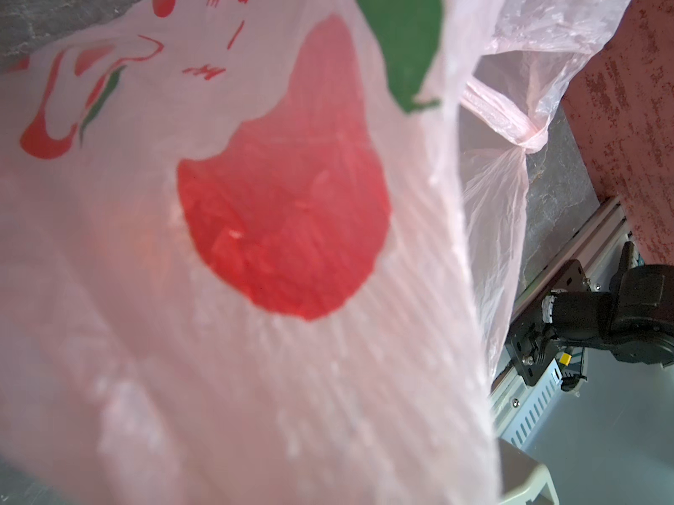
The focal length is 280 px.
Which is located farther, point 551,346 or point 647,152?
point 647,152

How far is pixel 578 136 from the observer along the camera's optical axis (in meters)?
0.524

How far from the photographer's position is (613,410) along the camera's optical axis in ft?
1.390

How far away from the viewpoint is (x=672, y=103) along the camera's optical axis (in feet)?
1.362

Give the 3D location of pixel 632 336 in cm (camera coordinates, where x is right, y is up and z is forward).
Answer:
(29.4, -7.8, 27.1)

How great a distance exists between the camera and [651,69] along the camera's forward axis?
418 millimetres

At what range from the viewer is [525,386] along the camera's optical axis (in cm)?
34.8

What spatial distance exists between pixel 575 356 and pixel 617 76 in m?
0.433

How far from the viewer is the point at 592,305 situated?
0.317 metres

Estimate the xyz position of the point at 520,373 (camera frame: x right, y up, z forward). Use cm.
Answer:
(22.9, -14.1, 34.6)

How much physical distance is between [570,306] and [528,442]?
16.4 cm

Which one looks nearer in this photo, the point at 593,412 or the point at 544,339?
the point at 544,339

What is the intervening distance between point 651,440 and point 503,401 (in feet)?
1.243

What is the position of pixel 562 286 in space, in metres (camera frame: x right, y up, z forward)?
(0.325, -0.045, 0.396)

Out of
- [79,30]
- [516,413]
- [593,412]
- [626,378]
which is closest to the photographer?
[79,30]

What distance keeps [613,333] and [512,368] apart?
0.108m

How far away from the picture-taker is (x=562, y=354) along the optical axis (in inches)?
15.43

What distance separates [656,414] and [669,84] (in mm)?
511

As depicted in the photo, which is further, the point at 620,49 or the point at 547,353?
the point at 620,49

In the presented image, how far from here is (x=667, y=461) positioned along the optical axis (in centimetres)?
47.2

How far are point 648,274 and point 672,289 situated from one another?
0.071ft

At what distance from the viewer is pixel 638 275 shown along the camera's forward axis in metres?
0.286

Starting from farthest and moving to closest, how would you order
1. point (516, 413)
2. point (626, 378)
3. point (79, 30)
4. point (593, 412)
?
point (626, 378) > point (593, 412) > point (516, 413) > point (79, 30)
